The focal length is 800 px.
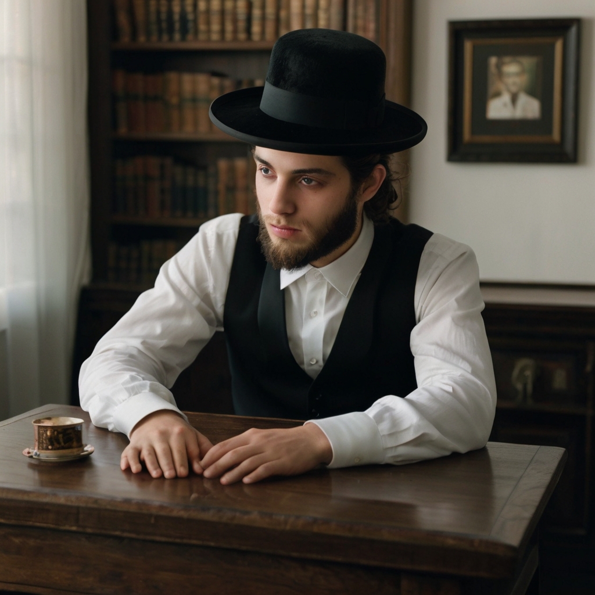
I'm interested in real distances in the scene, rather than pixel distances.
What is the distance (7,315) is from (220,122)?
156 cm

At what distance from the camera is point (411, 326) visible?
6.23 feet

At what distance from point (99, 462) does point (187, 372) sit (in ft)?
5.79

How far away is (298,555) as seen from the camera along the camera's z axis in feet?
3.67

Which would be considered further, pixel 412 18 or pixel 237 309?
pixel 412 18

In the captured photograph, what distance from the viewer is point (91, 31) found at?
11.1 feet

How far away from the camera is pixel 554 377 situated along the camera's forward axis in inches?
110

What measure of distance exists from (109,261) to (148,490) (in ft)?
7.95

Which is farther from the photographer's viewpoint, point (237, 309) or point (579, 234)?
point (579, 234)

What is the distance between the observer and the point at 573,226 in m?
3.18

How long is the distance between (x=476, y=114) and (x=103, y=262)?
1712 mm

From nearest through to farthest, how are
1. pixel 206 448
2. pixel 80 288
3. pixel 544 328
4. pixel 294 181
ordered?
pixel 206 448 → pixel 294 181 → pixel 544 328 → pixel 80 288

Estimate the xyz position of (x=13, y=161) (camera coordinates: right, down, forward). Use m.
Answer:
(-1.04, -0.49, 2.90)

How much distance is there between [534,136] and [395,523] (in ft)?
7.86

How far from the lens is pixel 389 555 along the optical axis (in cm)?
107

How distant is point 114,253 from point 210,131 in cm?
69

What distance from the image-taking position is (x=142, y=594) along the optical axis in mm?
1202

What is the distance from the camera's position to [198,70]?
11.8 ft

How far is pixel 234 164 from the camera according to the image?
345 cm

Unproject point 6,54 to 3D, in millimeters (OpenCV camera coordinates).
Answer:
(-1034, -863, 2828)

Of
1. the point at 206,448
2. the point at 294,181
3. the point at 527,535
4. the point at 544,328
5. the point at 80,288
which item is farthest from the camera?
the point at 80,288

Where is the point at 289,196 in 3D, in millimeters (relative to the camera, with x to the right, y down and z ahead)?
(-18, -216, 1706)

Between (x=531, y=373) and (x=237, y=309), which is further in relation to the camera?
(x=531, y=373)
